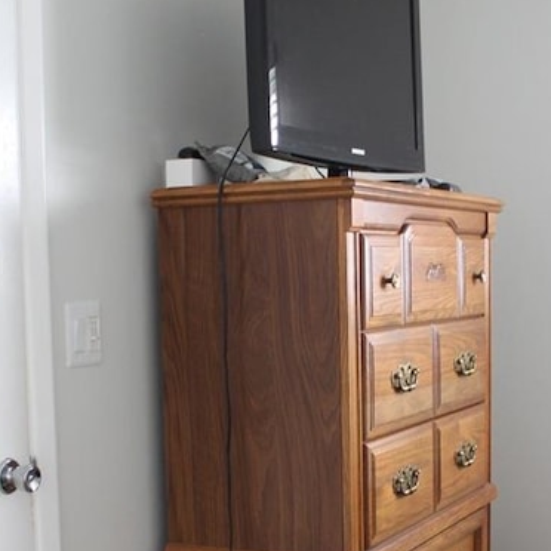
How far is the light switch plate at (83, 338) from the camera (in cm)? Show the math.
Edge pixels: (82, 300), (85, 367)
True span ≈ 14.1 cm
Apparent span = √((85 - 82)² + (367 - 300)²) = 67 px
Focal length ≈ 1200 px
Depth = focal length · true span / apparent span = 1200 · 14.1 / 67 = 252.5 cm
